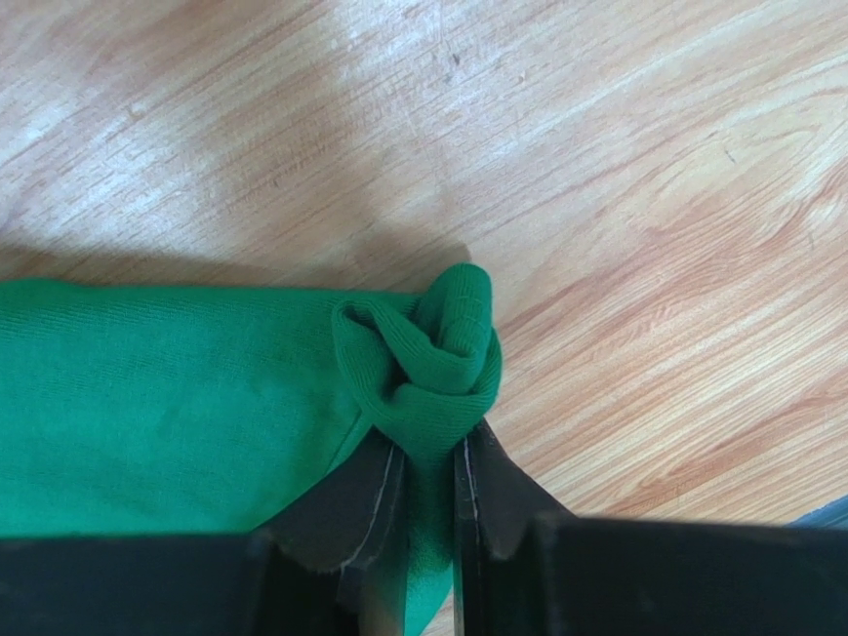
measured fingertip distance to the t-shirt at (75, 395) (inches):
3
